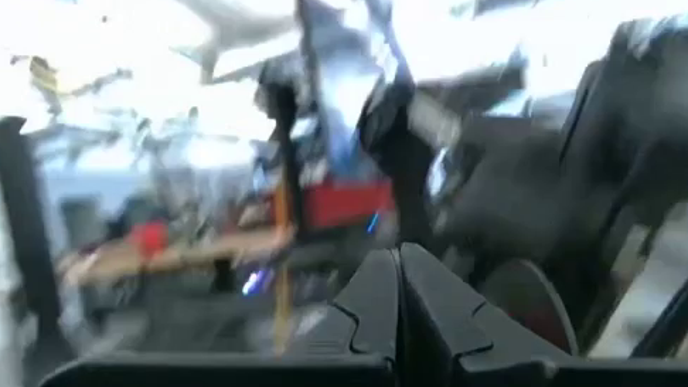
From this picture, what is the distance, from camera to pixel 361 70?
1219 millimetres

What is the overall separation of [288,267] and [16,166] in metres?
1.267

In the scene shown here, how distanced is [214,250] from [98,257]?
2.540 ft

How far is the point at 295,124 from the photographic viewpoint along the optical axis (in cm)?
106.7

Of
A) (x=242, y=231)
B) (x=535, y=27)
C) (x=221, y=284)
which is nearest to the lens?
(x=242, y=231)

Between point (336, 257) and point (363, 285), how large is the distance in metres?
0.848

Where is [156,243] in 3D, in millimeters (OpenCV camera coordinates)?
(-1045, 276, 2572)

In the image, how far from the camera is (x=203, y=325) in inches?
100.17

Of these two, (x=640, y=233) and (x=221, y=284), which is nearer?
(x=640, y=233)

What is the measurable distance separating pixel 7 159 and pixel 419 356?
1.976m

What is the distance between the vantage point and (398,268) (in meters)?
0.090

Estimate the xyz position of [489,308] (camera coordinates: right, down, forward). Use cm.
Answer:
(2.3, 1.8, 7.2)

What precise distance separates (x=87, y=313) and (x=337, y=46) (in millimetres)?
3286

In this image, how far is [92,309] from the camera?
11.336ft

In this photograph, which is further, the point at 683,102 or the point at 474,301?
the point at 683,102

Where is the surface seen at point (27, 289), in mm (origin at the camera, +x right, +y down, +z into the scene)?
(-1116, 340, 1626)

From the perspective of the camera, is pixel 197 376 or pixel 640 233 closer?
pixel 197 376

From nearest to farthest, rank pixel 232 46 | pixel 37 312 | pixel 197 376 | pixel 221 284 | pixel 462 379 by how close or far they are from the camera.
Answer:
pixel 197 376, pixel 462 379, pixel 37 312, pixel 221 284, pixel 232 46

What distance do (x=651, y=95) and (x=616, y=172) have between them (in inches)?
1.41

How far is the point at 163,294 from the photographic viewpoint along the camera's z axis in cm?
253.2

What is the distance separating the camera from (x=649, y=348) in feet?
1.480

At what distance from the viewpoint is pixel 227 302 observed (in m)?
2.494

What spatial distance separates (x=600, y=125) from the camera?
7.72 inches
